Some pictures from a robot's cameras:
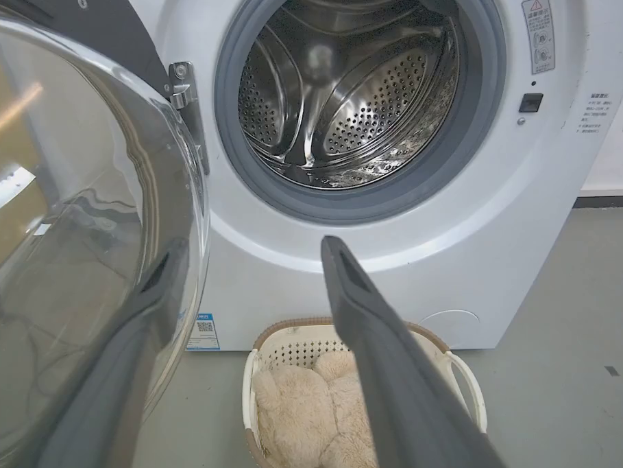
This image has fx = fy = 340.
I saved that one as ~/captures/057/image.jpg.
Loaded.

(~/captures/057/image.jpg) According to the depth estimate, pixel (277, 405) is 0.474 m from the camera.
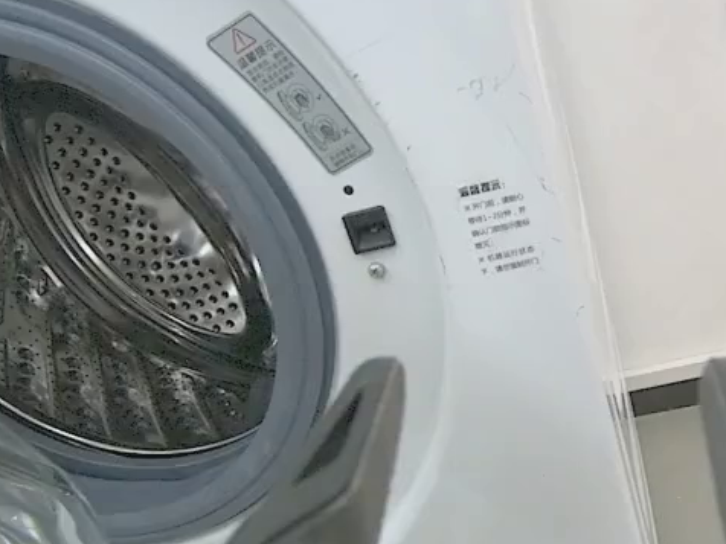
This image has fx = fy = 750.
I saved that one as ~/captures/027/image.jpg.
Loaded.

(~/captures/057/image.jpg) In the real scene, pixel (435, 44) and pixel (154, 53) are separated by 0.578 m, point to point.
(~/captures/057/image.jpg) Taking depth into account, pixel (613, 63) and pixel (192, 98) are 0.468 m apart.
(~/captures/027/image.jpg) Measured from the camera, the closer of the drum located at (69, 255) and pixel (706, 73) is pixel (706, 73).
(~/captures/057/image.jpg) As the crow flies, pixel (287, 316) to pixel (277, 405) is 0.154 m.
